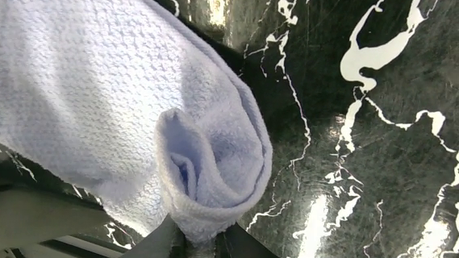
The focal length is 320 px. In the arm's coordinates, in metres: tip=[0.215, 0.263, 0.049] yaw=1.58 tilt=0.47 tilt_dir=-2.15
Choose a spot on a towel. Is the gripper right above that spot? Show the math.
Towel: pixel (81, 75)
Going straight down, the gripper lands at: (228, 163)
Error right in the image: about -0.066 m
Error up in the image: about 0.052 m
Image right, in the arm's axes = (cos(yaw), sin(yaw)) = (cos(1.58), sin(1.58)) = (-0.009, 1.000)
Image up, in the arm's axes = (-sin(yaw), cos(yaw)) = (-1.000, -0.009)
Move = error right * image right + error up * image up = -0.066 * (-0.009, 1.000) + 0.052 * (-1.000, -0.009) = (-0.051, -0.066) m
Target = tip + move = (0.215, 0.263) + (-0.051, -0.066) = (0.164, 0.197) m
Distance to move = sqrt((-0.051)^2 + (-0.066)^2) = 0.083 m
Lined up (within 0.02 m)? 0.083 >= 0.02, so no
